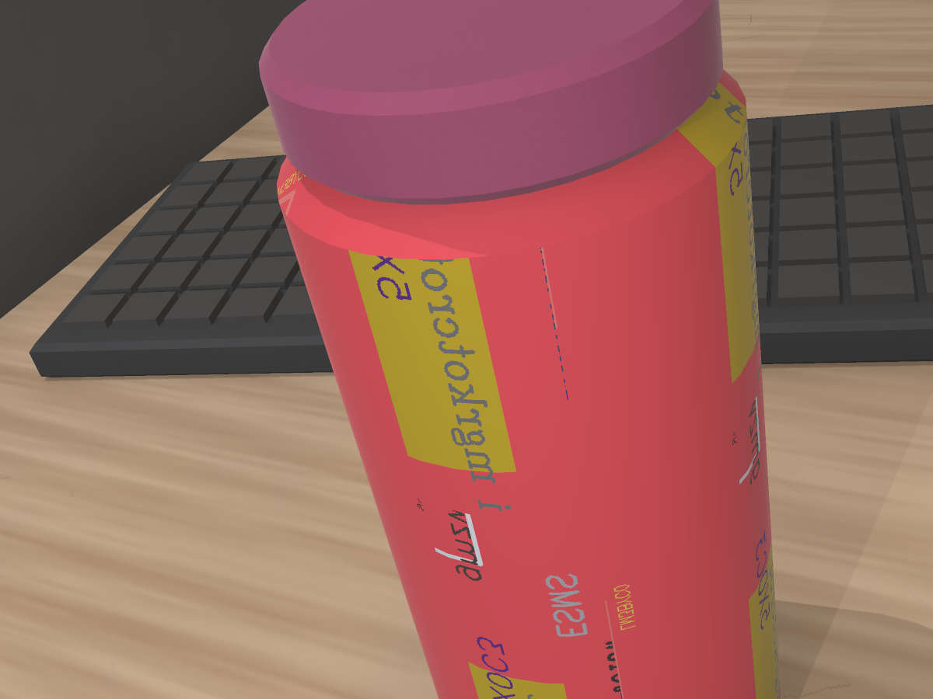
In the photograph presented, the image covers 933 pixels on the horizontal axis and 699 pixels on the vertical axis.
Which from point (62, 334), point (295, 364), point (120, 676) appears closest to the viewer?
point (120, 676)

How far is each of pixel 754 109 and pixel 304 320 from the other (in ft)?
0.67

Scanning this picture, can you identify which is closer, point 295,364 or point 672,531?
point 672,531

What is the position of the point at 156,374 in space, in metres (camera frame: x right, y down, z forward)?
(-0.100, 0.008, 0.376)

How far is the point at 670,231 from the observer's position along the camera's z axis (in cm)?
14.5

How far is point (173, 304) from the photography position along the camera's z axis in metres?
0.38

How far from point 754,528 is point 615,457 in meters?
0.04

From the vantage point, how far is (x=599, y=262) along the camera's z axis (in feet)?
0.47

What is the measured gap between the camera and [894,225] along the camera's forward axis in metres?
0.34

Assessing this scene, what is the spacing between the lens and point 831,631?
246mm

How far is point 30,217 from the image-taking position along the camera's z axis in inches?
17.19

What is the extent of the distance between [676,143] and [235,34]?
1.367 ft

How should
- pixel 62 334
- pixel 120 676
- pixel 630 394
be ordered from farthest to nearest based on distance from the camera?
pixel 62 334 > pixel 120 676 > pixel 630 394

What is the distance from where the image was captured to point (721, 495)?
0.574ft

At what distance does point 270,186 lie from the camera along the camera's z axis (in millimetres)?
438

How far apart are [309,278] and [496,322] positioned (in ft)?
0.10

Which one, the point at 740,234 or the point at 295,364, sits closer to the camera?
the point at 740,234

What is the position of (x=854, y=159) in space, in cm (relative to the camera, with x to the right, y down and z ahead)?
(12.4, -6.1, 37.1)

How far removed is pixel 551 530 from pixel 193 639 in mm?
144

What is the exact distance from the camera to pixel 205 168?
46.3 centimetres

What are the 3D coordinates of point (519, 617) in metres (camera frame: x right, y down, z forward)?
(0.008, 0.041, 0.179)

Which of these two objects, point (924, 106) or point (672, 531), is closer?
point (672, 531)

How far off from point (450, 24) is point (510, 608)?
0.09 meters
